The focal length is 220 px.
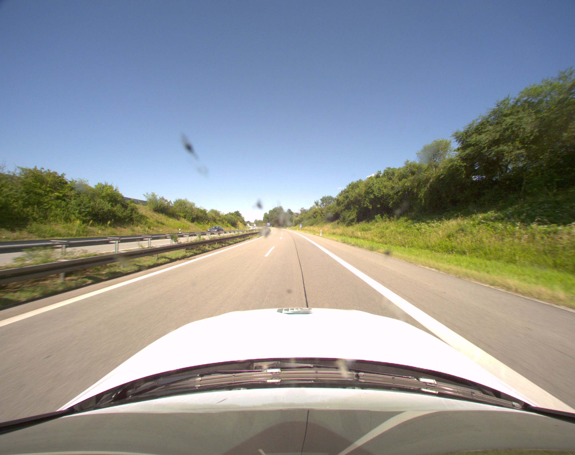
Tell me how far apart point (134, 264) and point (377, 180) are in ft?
94.7

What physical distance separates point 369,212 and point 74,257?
37349 mm

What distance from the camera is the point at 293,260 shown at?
393 inches

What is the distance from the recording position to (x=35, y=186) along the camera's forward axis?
2197cm

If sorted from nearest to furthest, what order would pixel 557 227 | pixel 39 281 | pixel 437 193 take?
pixel 39 281
pixel 557 227
pixel 437 193

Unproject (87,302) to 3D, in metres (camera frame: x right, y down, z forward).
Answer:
(-4.55, 1.68, 4.81)

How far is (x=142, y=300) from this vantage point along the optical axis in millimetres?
4817

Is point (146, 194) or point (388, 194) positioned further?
point (146, 194)

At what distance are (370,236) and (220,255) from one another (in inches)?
692

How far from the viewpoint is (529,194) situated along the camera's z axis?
11.8 m

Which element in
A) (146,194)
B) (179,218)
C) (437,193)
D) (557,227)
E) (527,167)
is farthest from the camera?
(179,218)

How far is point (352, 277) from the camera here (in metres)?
6.43

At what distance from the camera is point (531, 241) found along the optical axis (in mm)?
8782

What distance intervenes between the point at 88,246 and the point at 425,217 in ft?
75.8

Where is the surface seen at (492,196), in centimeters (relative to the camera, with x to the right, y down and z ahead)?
(1369, -201, 1467)

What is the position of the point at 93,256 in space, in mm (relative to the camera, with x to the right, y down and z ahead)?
(-5950, 889, 6450)

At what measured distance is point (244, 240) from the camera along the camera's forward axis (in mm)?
26975

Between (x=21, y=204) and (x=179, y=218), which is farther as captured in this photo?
(x=179, y=218)

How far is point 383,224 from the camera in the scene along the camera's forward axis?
24586mm

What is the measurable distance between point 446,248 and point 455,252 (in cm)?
102

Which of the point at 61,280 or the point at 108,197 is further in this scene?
the point at 108,197

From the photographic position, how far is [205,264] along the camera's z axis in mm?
9483

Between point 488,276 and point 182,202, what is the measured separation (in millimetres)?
60207
